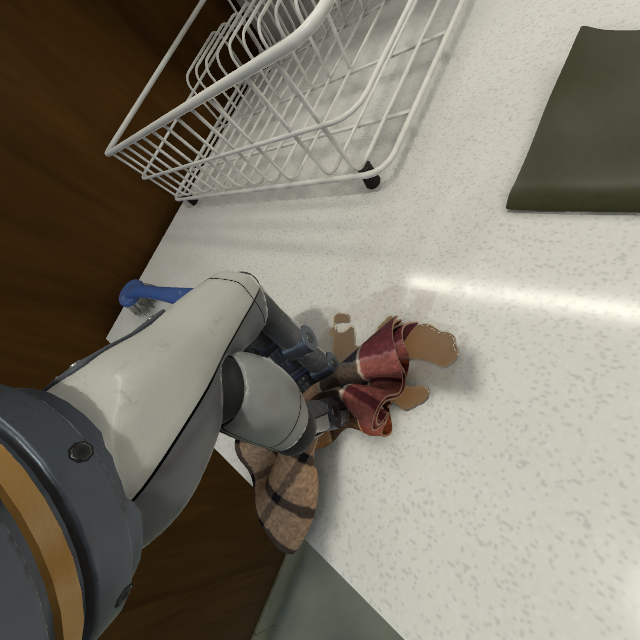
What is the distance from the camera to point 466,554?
13.4 centimetres

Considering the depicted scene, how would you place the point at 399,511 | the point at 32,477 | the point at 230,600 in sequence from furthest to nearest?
the point at 230,600, the point at 399,511, the point at 32,477

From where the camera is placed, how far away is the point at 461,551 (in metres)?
0.135

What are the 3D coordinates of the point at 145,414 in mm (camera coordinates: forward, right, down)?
(68, -40, 22)

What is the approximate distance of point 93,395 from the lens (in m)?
0.067

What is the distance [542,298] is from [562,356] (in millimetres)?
32

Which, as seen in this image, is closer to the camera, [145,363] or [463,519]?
[145,363]

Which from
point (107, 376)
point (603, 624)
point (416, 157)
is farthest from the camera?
point (416, 157)

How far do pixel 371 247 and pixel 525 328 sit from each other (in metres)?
0.121

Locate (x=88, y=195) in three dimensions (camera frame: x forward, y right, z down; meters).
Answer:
(0.451, -0.349, -0.188)

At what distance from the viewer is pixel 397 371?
0.527 ft

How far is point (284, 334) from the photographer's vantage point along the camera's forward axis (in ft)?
0.505

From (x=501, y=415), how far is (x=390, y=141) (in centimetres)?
24.5

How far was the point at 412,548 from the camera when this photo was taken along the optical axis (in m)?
0.146

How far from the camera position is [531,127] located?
197 millimetres

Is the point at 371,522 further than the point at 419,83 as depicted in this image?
No

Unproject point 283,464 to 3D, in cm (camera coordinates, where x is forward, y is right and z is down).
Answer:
(17.2, -2.1, 8.3)

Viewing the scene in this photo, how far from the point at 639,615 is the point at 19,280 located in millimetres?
635

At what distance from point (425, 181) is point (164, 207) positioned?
1.555 feet

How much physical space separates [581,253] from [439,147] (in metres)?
0.137

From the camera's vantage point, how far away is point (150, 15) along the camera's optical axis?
18.06 inches

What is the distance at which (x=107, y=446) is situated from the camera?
61mm

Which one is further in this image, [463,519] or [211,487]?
[211,487]
